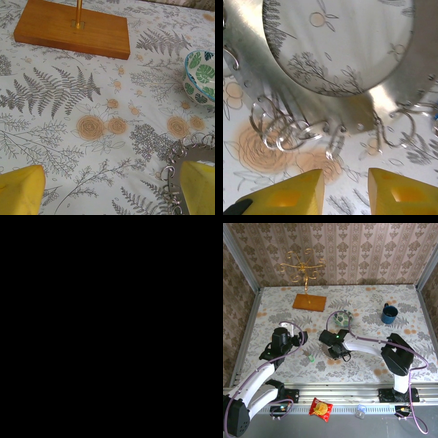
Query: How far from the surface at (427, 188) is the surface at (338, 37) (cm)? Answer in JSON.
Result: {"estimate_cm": 8.9}
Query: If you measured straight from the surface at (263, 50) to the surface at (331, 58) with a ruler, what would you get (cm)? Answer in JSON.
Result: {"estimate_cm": 4.0}
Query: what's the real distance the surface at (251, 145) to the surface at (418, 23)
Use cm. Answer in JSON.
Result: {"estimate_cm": 13.3}
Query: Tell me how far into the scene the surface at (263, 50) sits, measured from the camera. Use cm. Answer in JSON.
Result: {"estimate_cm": 11.4}
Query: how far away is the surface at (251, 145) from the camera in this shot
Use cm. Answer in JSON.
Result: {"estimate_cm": 13.2}
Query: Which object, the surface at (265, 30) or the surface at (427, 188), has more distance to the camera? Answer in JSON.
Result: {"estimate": "surface at (265, 30)"}
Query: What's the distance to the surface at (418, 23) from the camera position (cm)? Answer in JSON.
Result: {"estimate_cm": 10.7}
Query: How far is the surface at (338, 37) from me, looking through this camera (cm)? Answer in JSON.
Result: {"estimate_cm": 11.0}
